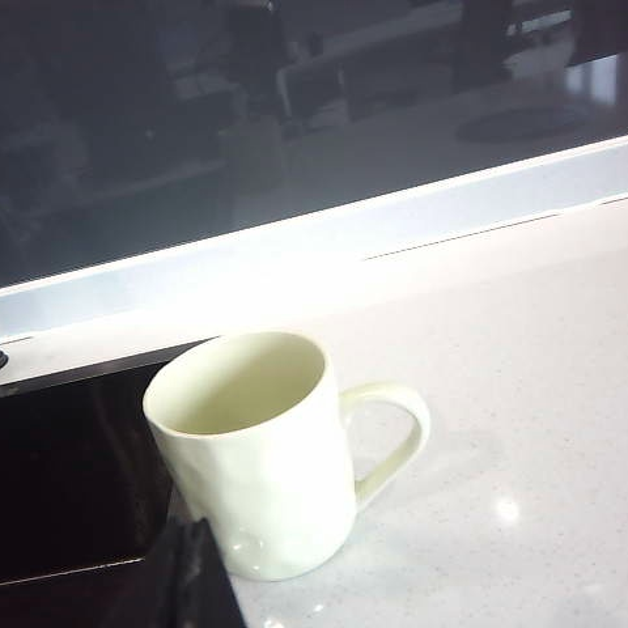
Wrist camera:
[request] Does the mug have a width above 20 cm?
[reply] no
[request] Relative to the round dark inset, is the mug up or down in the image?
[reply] down
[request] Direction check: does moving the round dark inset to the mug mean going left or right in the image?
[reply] left
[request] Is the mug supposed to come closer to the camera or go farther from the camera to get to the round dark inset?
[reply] farther
